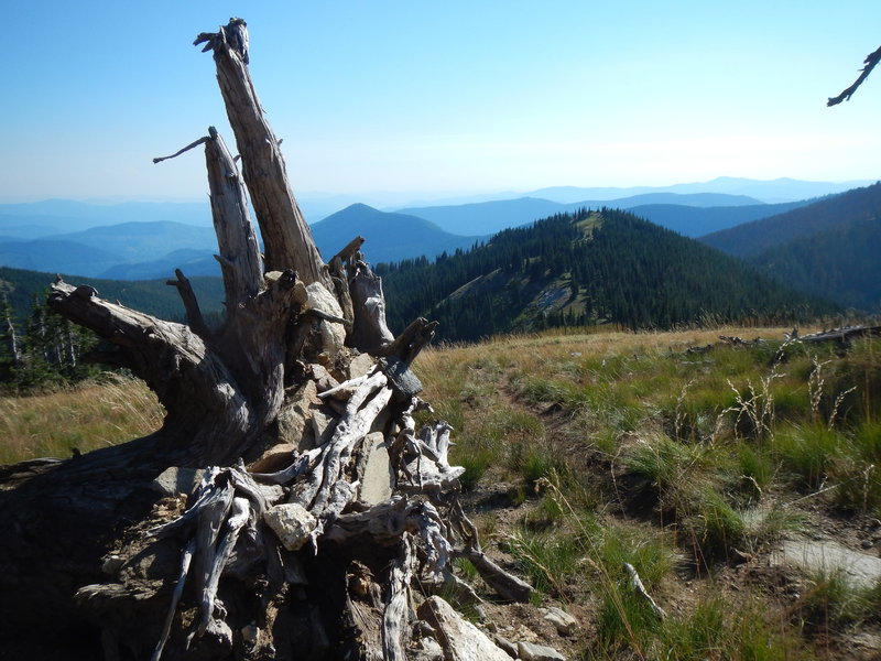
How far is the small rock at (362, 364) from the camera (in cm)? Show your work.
Endpoints: (349, 365), (375, 365)
Real size: about 24.7 cm
Size in pixels = 375 - 349 = 26 px
Focal length: about 500 px
Depth = focal length * real size / size in pixels = 500 * 24.7 / 26 = 475.0 cm
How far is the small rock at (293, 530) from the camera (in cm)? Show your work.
Endpoints: (271, 506), (306, 543)
Real size: about 27.3 cm
Size in pixels = sqrt((306 - 271)^2 + (543 - 506)^2) = 51 px
Depth = focal length * real size / size in pixels = 500 * 27.3 / 51 = 267.6 cm
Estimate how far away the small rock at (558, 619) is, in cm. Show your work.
Endpoints: (547, 608), (573, 633)
Real size: about 24.0 cm
Size in pixels = sqrt((573 - 547)^2 + (633 - 608)^2) = 36 px
Depth = focal length * real size / size in pixels = 500 * 24.0 / 36 = 333.3 cm
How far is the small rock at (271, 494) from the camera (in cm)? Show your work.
Endpoints: (259, 495), (284, 495)
Real size: about 14.8 cm
Size in pixels = 284 - 259 = 25 px
Depth = focal length * real size / size in pixels = 500 * 14.8 / 25 = 296.0 cm
